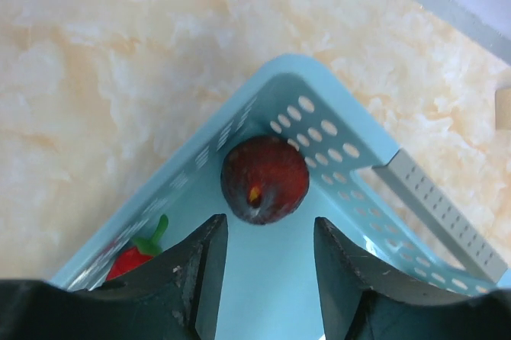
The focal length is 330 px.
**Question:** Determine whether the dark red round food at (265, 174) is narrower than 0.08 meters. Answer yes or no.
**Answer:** Yes

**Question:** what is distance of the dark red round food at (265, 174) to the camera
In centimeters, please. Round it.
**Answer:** 17 centimeters

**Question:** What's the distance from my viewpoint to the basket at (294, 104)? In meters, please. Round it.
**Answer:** 0.15 meters

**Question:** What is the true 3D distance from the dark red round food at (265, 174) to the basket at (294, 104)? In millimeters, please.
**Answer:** 38 millimeters

